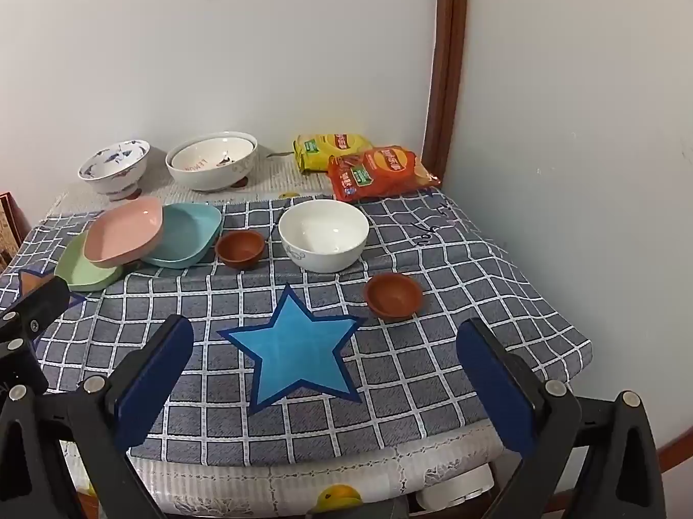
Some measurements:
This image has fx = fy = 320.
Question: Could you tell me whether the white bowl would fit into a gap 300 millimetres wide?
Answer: yes

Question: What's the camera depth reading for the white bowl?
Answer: 467 millimetres

